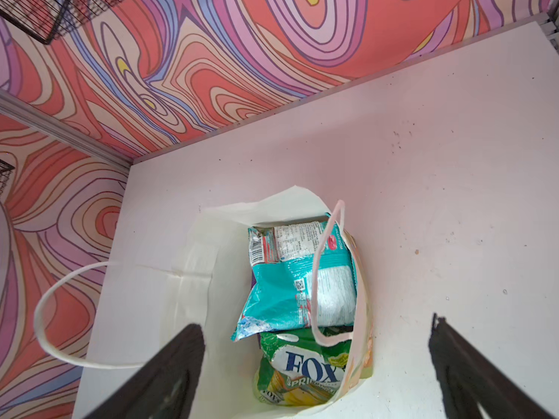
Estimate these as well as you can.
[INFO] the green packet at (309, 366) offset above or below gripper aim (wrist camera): down: 174 mm
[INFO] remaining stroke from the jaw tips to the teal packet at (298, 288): 155 mm
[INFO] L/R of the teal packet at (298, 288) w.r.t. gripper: left
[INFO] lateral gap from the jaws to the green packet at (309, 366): left: 6 mm
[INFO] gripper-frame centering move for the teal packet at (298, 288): left: 21 mm and down: 137 mm
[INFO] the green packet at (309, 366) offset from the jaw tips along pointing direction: 94 mm
